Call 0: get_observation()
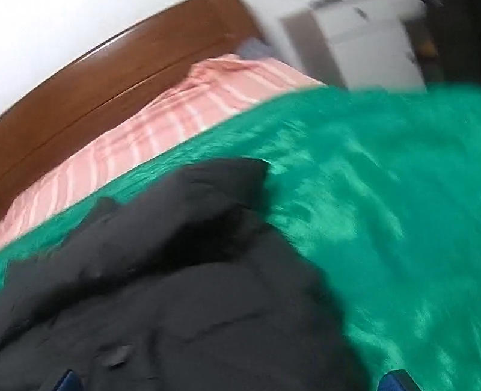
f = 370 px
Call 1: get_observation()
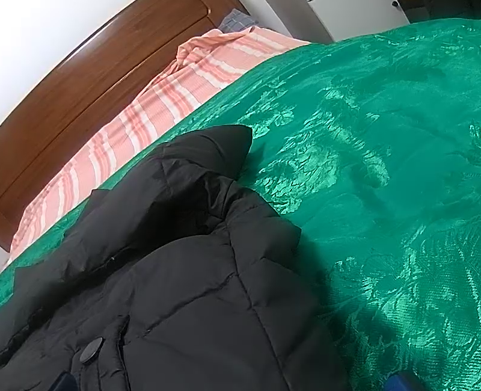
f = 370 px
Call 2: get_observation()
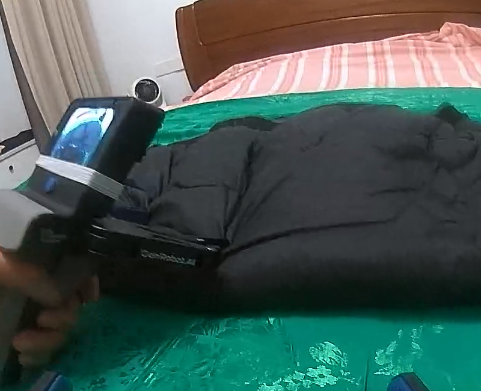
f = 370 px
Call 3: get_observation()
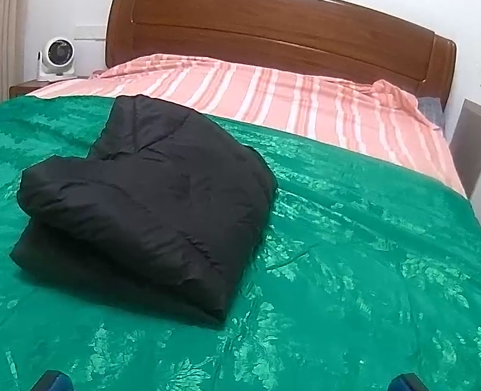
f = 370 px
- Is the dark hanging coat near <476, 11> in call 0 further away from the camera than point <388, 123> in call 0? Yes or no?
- yes
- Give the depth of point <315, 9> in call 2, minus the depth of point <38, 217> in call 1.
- 1.0 ft
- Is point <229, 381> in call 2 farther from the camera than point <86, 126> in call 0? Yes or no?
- no
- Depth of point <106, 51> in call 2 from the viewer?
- roughly 7.7 ft
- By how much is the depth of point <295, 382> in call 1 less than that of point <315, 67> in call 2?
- 4.4 ft
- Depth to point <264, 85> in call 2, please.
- roughly 4.7 ft
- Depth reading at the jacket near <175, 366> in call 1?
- roughly 0.4 ft
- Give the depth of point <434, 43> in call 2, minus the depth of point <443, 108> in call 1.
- 3.7 ft
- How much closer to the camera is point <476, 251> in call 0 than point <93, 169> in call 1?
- 3.6 ft
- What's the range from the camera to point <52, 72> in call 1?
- roughly 5.0 ft
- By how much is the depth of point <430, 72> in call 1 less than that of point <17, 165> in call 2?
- 6.1 ft
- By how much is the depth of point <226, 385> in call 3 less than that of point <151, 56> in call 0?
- 4.2 ft
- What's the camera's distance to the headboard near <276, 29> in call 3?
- roughly 5.5 ft
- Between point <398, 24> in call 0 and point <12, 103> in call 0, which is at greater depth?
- point <12, 103> in call 0
